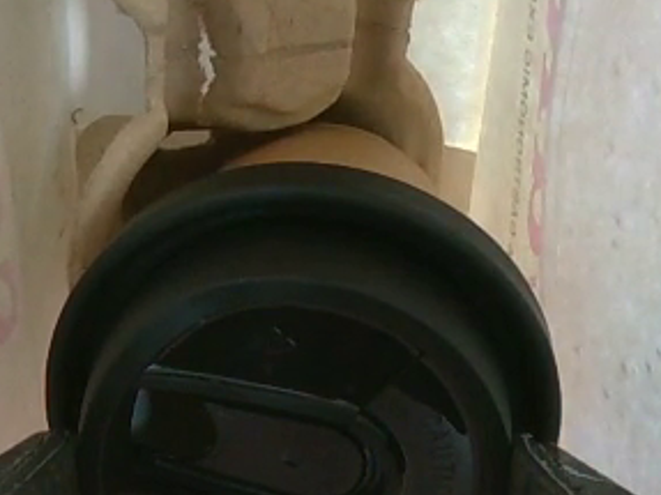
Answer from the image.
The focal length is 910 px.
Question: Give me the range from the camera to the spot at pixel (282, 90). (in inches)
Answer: 8.0 inches

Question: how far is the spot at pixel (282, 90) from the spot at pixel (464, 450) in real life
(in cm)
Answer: 10.0 centimeters

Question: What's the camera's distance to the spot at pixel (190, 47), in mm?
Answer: 201 millimeters

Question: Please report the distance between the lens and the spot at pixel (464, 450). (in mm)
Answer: 134 millimeters

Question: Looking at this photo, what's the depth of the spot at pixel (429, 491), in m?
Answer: 0.138 meters

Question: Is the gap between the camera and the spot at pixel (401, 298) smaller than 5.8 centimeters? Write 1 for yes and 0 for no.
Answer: 0

